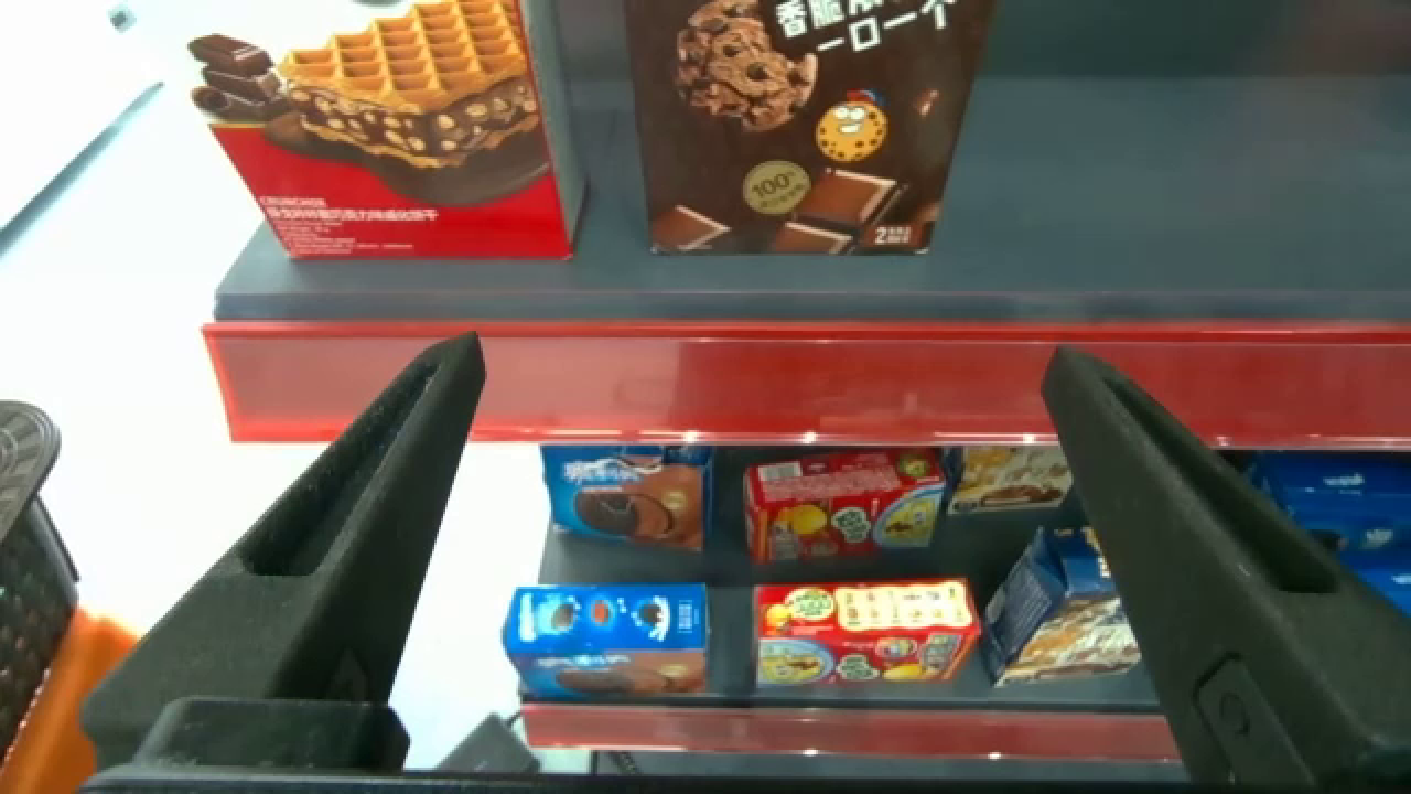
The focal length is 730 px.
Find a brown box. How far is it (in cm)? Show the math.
Position in the image: (801, 91)
Endpoints: (640, 126), (957, 126)
Size in the image = 957 - 640 = 317 px
True size ≈ 8.9 cm
Distance from the camera = focal length · true size / size in the image = 730 · 8.9 / 317 = 20.5 cm
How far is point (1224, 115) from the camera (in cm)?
29.3
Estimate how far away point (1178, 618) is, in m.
0.090
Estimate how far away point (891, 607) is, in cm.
47.4
